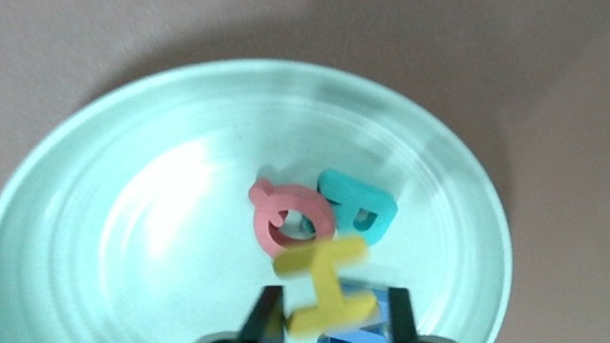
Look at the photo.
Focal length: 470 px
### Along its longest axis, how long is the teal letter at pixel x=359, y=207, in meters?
Somewhere around 0.033 meters.

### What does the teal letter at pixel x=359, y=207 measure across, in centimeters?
Approximately 2.2 centimeters.

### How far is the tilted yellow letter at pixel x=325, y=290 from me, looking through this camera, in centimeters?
Close to 14.3 centimeters.

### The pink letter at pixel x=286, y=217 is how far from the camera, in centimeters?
About 18.3 centimeters.

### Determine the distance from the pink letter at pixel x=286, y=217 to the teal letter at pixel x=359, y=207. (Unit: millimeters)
That's roughly 29 millimeters.

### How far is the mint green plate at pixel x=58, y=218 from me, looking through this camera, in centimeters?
About 17.5 centimeters.

